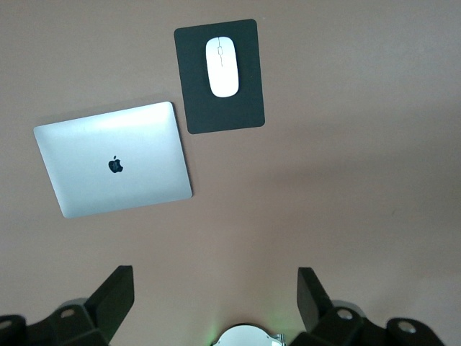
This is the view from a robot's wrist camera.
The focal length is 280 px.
I need the actual distance from the silver laptop seen at (117, 160) to the white mouse seen at (221, 60), not the on-screen one.
0.303 meters.

width of the silver laptop?
0.210 meters.

The white mouse seen at (221, 60): how wide?
0.058 meters.

How do the white mouse seen at (221, 60) and the silver laptop compare in size? Which is bigger?
The silver laptop.

